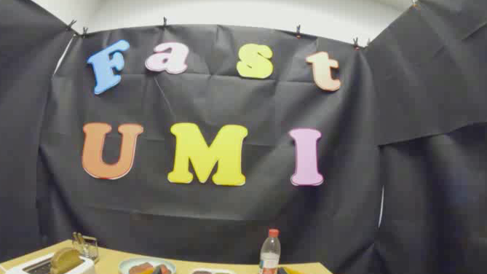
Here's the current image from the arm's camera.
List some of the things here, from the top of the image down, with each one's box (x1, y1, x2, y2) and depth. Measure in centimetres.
colorful foam letter: [87, 40, 130, 95], 105.5 cm
colorful foam letter: [146, 42, 189, 74], 110.6 cm
colorful foam letter: [237, 44, 274, 79], 113.3 cm
colorful foam letter: [306, 52, 341, 91], 112.6 cm
colorful foam letter: [168, 122, 248, 186], 109.6 cm
colorful foam letter: [82, 122, 143, 179], 101.3 cm
colorful foam letter: [289, 128, 324, 186], 109.7 cm

